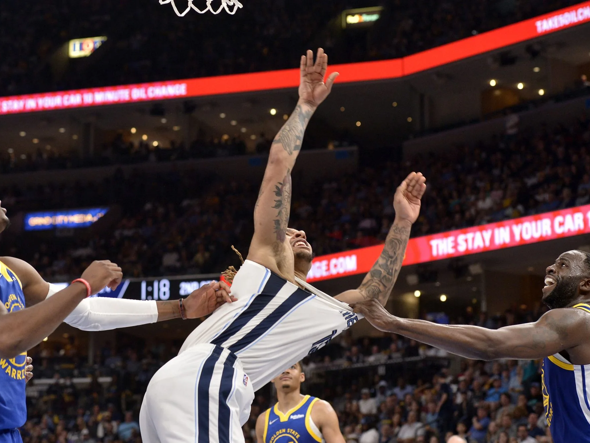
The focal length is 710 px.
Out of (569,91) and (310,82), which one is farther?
(569,91)

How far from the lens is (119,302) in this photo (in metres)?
4.36

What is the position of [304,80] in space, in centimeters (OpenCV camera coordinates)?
(6, -86, 434)

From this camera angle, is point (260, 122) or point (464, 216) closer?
point (464, 216)

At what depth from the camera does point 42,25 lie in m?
33.3

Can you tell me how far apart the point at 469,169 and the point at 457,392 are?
9.95 metres

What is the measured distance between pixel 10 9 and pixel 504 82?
893 inches

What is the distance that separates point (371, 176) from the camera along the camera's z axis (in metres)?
25.6

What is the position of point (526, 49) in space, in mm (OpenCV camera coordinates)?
(8053, -5974, 24724)

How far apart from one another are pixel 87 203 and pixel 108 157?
90.6 inches

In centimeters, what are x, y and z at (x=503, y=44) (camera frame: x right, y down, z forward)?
(698, -592, 2386)

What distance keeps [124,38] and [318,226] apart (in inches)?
584

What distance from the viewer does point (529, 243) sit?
56.5ft

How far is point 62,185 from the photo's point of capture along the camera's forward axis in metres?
29.4

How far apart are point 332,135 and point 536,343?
1093 inches

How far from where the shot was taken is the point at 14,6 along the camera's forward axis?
110 feet

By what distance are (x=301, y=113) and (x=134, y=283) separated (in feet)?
60.2

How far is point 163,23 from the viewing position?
1250 inches

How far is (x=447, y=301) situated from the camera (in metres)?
23.9

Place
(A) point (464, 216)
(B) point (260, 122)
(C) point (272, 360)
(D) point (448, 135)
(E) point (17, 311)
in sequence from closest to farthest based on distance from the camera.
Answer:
(E) point (17, 311) → (C) point (272, 360) → (A) point (464, 216) → (D) point (448, 135) → (B) point (260, 122)

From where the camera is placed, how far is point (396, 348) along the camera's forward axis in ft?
58.0

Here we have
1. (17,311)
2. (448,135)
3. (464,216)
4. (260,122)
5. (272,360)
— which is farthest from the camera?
(260,122)
